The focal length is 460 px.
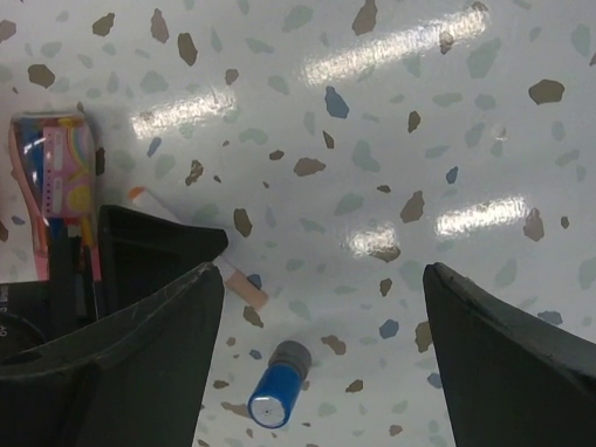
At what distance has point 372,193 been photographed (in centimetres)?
29.6

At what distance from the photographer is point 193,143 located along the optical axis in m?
0.316

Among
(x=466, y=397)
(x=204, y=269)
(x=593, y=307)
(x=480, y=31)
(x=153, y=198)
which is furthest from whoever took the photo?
(x=153, y=198)

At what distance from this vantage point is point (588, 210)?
26.7 cm

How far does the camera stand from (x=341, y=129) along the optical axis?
11.39 inches

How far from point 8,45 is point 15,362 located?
335 mm

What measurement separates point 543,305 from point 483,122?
0.412 feet

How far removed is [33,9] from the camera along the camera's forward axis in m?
0.317

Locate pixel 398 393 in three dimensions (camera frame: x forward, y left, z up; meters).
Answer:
(0.330, -0.073, -0.123)

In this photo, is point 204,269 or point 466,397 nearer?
point 466,397

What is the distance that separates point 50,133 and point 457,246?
0.871ft

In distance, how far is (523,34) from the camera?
0.250 meters

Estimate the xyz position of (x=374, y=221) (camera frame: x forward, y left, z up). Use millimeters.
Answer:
(301, -50, 1)

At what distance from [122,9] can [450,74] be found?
21.4 cm

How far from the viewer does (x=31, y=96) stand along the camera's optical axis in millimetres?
336

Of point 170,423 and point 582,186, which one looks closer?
point 170,423

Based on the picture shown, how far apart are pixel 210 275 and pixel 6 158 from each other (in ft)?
0.989

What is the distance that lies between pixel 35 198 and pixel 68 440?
282 millimetres

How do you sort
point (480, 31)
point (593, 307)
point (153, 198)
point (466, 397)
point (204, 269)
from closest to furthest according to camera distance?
point (466, 397)
point (204, 269)
point (480, 31)
point (593, 307)
point (153, 198)

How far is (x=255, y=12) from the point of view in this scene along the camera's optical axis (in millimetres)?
282

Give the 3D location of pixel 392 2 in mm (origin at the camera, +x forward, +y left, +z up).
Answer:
(262, -55, 129)

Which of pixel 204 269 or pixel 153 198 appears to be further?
pixel 153 198

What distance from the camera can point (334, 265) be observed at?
12.42 inches
